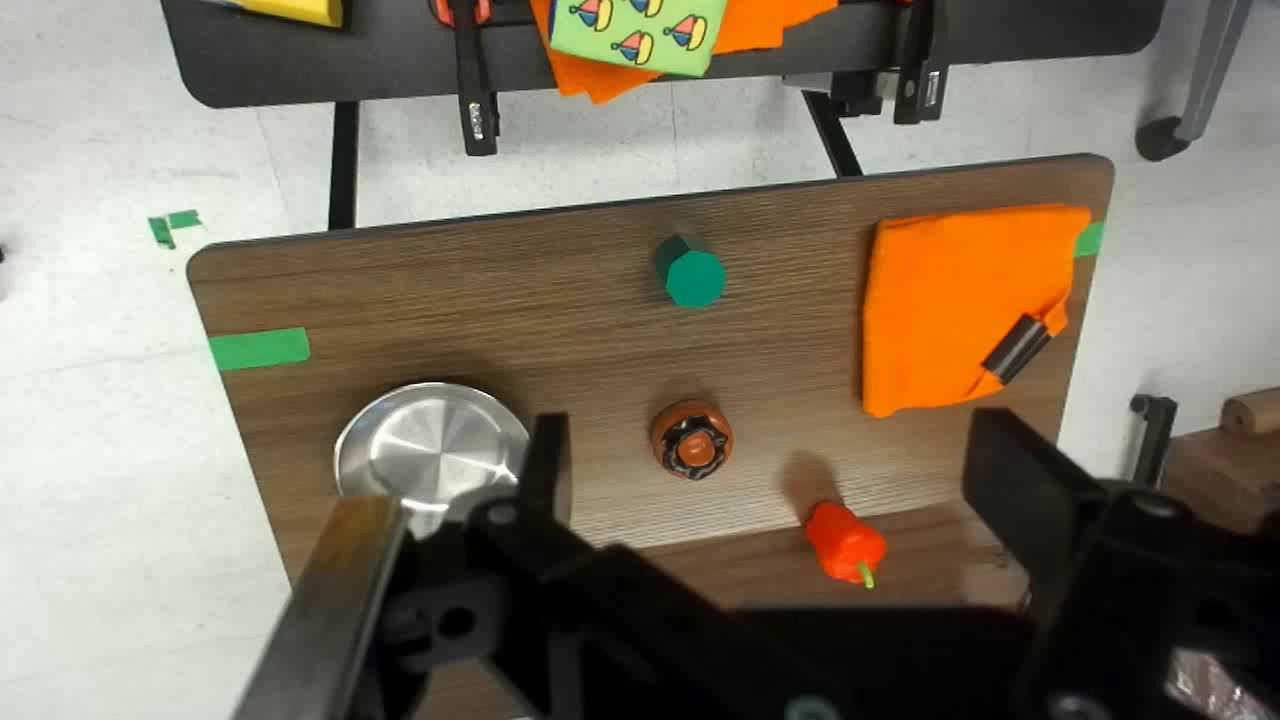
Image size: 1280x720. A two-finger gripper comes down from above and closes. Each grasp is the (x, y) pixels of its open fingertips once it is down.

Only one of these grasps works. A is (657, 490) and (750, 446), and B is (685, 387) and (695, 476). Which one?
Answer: B

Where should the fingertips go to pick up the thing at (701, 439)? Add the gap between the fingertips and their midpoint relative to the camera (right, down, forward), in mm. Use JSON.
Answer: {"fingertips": [[639, 455], [735, 410]], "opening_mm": 80, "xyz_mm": [34, 53, 557]}

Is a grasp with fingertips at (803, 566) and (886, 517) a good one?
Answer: Yes

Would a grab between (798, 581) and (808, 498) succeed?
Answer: No

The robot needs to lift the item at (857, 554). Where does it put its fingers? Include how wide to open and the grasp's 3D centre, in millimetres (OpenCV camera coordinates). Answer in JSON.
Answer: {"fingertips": [[805, 561], [879, 514]], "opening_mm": 71, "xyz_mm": [162, 142, 595]}

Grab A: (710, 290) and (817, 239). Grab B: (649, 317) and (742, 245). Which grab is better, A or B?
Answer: B

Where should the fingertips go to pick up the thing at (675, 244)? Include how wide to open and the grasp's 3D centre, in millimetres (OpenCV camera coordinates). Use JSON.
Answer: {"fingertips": [[651, 294], [720, 239]], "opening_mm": 60, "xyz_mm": [29, -65, 500]}

